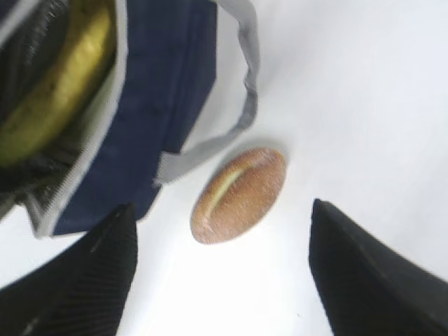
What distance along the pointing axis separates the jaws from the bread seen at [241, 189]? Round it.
Around 17 centimetres

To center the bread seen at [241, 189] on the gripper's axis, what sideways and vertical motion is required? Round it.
Right by 2 centimetres / down by 8 centimetres

